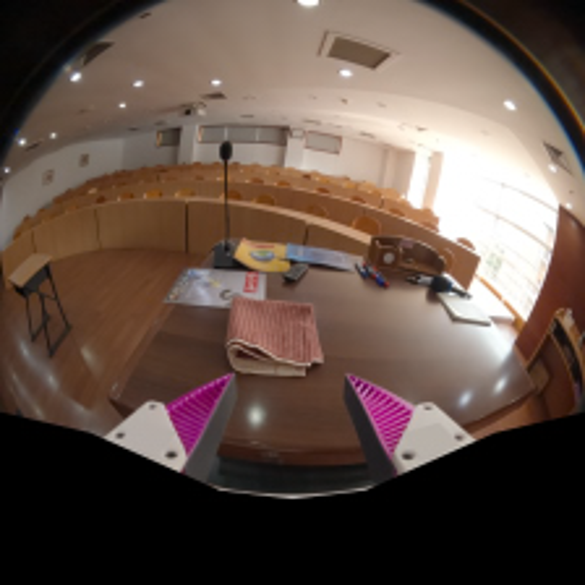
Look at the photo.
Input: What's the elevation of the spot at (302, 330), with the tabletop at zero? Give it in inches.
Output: 0.8 inches
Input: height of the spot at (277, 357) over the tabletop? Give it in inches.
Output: 1.0 inches
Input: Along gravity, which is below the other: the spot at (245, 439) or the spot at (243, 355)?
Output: the spot at (245, 439)
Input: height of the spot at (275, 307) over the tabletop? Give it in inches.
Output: 1.7 inches
